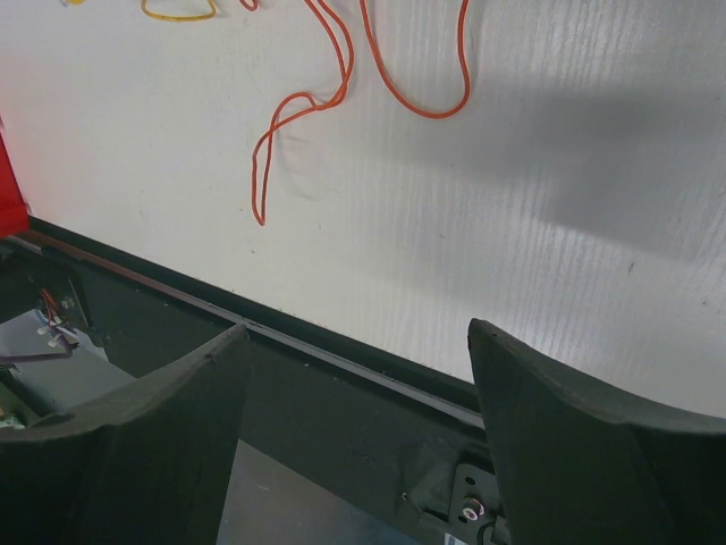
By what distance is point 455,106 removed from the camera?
18.2cm

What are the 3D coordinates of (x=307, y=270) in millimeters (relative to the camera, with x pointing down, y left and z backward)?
(-5, 34, -271)

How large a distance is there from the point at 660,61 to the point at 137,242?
360mm

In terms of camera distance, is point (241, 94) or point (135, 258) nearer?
point (241, 94)

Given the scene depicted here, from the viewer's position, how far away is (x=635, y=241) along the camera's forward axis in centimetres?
16.9

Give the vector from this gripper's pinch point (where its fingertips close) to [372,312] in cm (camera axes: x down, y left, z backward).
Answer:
(0.2, -0.6, -10.9)

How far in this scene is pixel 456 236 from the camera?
208mm

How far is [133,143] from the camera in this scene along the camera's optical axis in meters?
0.307

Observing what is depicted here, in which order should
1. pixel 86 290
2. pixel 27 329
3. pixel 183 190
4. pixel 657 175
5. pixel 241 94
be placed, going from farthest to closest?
pixel 27 329 → pixel 86 290 → pixel 183 190 → pixel 241 94 → pixel 657 175

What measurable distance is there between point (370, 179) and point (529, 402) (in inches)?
5.81

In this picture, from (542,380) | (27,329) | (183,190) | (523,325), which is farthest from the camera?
(27,329)

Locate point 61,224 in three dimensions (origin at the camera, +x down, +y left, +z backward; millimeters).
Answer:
(-52, 291, -422)

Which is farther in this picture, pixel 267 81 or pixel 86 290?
pixel 86 290

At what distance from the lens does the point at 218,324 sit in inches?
13.79

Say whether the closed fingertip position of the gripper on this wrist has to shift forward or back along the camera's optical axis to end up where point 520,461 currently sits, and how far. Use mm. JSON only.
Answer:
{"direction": "back", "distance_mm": 46}

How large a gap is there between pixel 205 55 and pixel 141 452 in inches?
8.95

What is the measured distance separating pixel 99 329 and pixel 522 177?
466mm

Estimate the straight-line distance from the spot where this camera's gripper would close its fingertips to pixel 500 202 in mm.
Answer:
88

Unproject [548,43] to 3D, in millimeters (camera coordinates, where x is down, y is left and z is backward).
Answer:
(-83, -65, -156)

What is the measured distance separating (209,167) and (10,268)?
0.345m

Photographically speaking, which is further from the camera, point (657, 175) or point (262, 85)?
point (262, 85)

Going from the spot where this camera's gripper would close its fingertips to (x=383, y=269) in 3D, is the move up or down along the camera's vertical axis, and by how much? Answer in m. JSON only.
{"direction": "up", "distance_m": 0.022}

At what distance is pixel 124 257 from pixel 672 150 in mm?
398

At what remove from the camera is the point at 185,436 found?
0.093 metres

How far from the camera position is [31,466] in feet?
0.165

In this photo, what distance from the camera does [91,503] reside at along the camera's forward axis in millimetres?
61

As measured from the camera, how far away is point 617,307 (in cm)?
18.3
